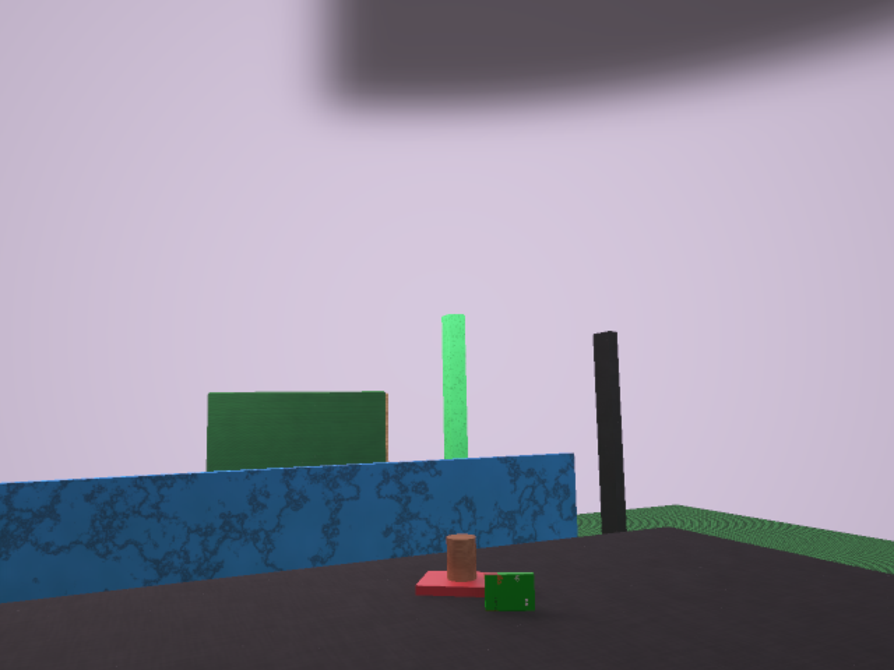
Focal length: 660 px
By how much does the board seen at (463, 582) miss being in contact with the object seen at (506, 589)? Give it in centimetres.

4.6

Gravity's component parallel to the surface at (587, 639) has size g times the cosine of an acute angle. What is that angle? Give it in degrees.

90

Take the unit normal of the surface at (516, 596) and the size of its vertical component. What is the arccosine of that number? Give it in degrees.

90

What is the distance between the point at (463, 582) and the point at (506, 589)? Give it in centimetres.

9.3

